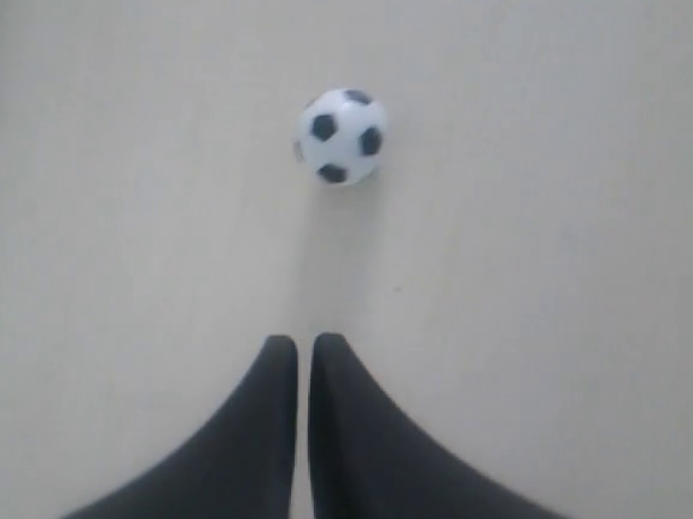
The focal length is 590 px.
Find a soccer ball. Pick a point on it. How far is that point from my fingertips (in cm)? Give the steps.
Where the fingertips would meet: pixel (313, 406), depth ≈ 12.0 cm
Soccer ball: pixel (341, 127), depth ≈ 20.3 cm
Forward = object depth - fingertip depth = 20.3 - 12.0 = 8.3 cm
Right of the fingertips ≈ 1.0 cm
Down from the fingertips ≈ -7.3 cm
Distance = sqrt(forward^2 + right^2 + down^2) = sqrt(8.3^2 + 1.0^2 + (-7.3)^2) = 11.1 cm
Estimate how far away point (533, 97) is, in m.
0.210
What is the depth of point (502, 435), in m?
0.209
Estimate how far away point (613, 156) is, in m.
0.198
